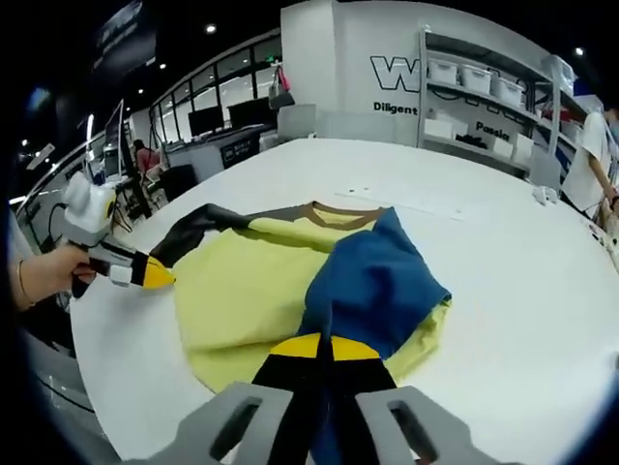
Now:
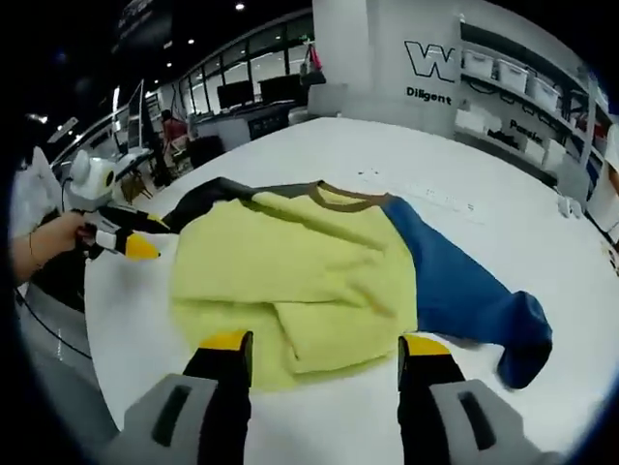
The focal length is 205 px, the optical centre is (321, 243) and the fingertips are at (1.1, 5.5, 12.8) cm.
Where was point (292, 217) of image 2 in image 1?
[297, 241]
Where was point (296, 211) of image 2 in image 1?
[300, 235]
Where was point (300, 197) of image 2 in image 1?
[299, 220]
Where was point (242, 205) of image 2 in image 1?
[237, 234]
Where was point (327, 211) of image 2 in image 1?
[330, 231]
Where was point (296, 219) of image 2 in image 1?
[302, 243]
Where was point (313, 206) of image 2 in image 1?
[316, 228]
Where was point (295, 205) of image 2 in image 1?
[298, 229]
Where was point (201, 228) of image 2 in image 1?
[196, 261]
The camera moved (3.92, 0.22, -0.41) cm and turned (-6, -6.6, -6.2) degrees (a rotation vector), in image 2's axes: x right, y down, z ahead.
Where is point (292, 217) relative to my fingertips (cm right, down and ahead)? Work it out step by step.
Match in image 1: (297, 241)
Lens distortion: small
Corrected for the turn = (297, 241) rotated by (6, 6.6, 6.2) degrees = (322, 218)
Disparity in x = 322 - 292 = 30 px
Pixels from centre = 322 - 321 = 1 px
Depth = (focal length * move right - pixels from centre * move ahead) / disparity = (205 * 3.92 - 1 * (-0.41)) / 30 = (803.6 - (-0.41)) / 30 = 804.01 / 30 = 26.8 cm
Right of the camera = (x - centre x) * depth / focal length = (292 - 321) * 26.8 / 205 = -3.8 cm
Down from the camera = (y - centre y) * depth / focal length = (217 - 243) * 26.8 / 205 = -3.4 cm
From the fingertips = (right, down, depth) - fingertips = (-3.8, -3.4, 26.8) - (1.1, 5.5, 12.8) = (-4.9, -8.9, 14.0) cm
Between the fingers? no
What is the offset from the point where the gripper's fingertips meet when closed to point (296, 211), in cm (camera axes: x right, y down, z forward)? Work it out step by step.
Match in image 1: (300, 235)
Lens distortion: small
Corrected for the turn = (300, 235) rotated by (6, 6.6, 6.2) degrees = (326, 212)
Disparity in x = 326 - 296 = 30 px
Pixels from centre = 326 - 321 = 5 px
Depth = (focal length * move right - pixels from centre * move ahead) / disparity = (205 * 3.92 - 5 * (-0.41)) / 30 = (803.6 - (-2.05)) / 30 = 805.65 / 30 = 26.9 cm
Right of the camera = (x - centre x) * depth / focal length = (296 - 321) * 26.9 / 205 = -3.3 cm
Down from the camera = (y - centre y) * depth / focal length = (211 - 243) * 26.9 / 205 = -4.2 cm
From the fingertips = (right, down, depth) - fingertips = (-3.3, -4.2, 26.9) - (1.1, 5.5, 12.8) = (-4.4, -9.7, 14.1) cm
Between the fingers? no
